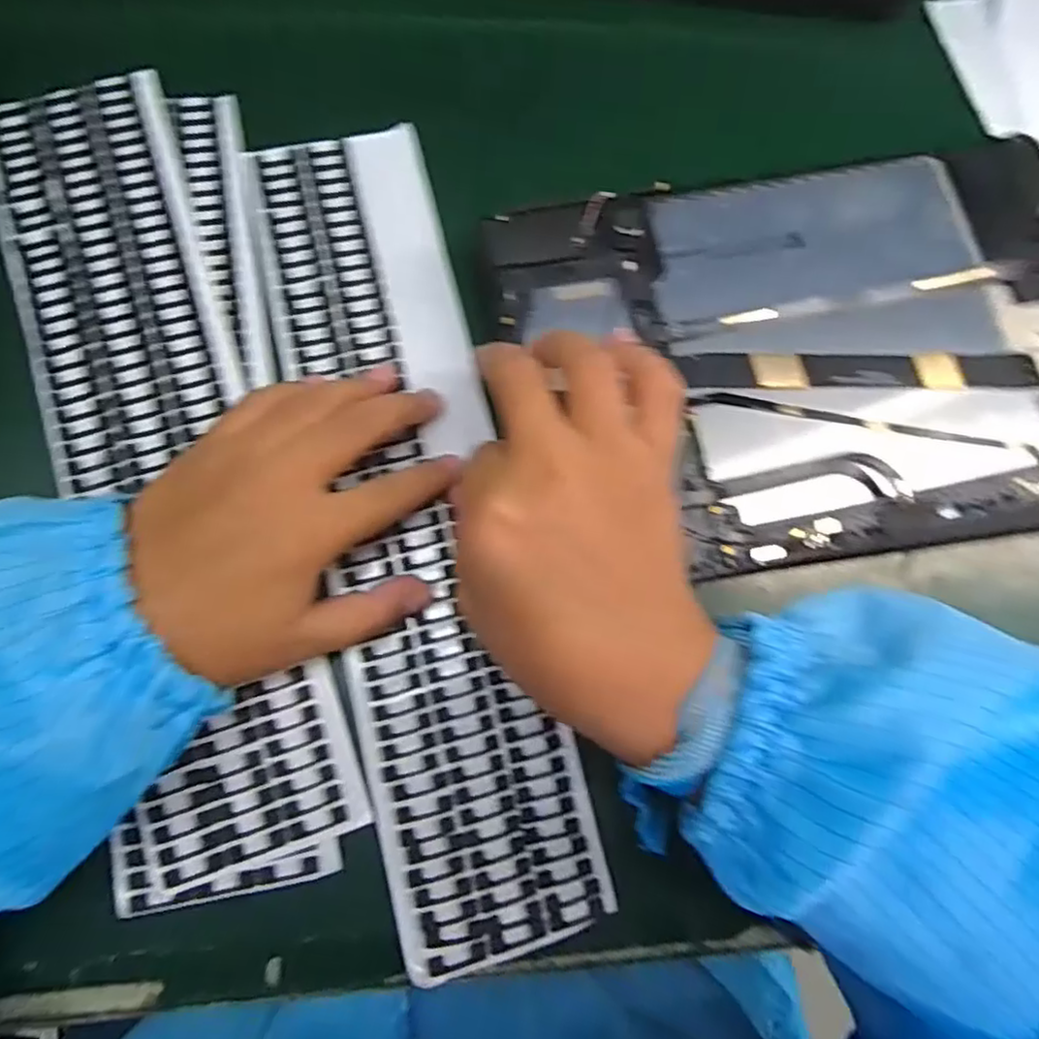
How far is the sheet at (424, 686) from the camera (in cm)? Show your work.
Endpoints: (339, 141), (514, 963)
Real size ~ 32.1 cm
Apparent size = sqrt((514 - 339)**2 + (963 - 141)**2) = 840 px
Focal length ~ 660 px
Distance from the camera = focal length * real size / apparent size = 660 * 32.1 / 840 = 25.2 cm
